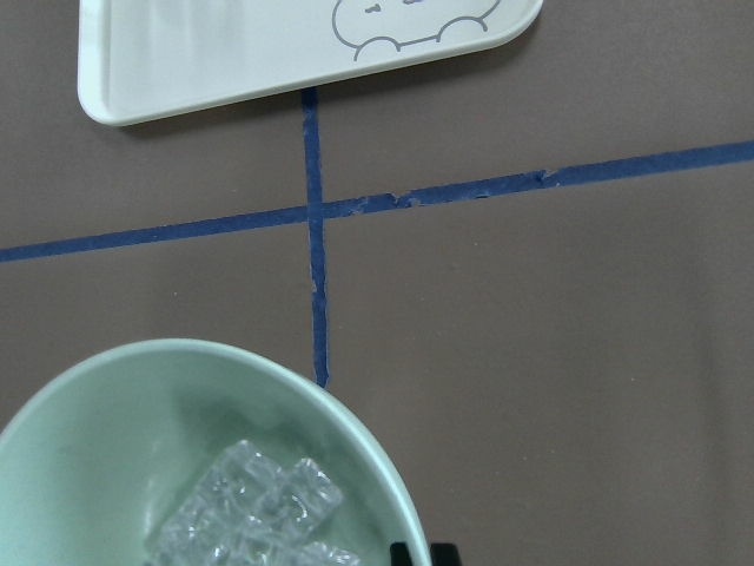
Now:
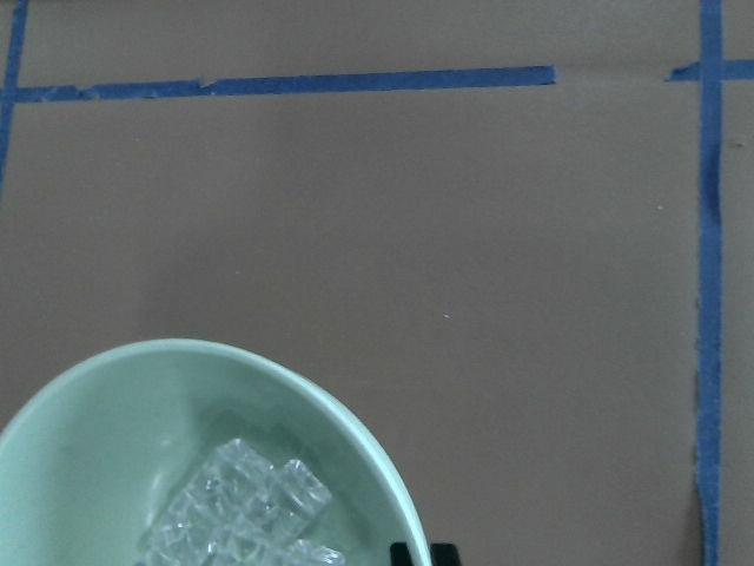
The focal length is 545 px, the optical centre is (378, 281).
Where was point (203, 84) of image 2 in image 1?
[542, 175]
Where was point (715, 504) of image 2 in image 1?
out of view
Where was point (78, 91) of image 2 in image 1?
[396, 199]
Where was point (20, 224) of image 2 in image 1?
[356, 345]
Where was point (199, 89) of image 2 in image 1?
[539, 180]
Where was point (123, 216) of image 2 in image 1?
[475, 327]
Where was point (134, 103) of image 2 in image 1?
[464, 204]
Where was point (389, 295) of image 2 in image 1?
out of view
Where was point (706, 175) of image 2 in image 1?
out of view
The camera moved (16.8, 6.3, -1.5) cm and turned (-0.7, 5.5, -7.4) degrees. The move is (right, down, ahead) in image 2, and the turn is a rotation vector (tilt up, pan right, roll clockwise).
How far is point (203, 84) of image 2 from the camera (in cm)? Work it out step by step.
Match in image 1: (542, 175)
Lens distortion: small
Without the rotation = (542, 175) rotated by (0.7, -5.5, 7.4) degrees = (499, 189)
Parallax in x = 499 - 203 = 296 px
Pixels from centre = 499 - 378 = 121 px
Depth = (focal length × move right - pixels from centre × move ahead) / parallax = (545 × 16.8 - 121 × (-1.5)) / 296 = (9156 - (-181.5)) / 296 = 9337.5 / 296 = 31.5 cm
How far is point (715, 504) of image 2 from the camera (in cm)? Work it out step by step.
Match in image 1: out of view, so can't triangulate
Estimated depth ≈ 24.2 cm
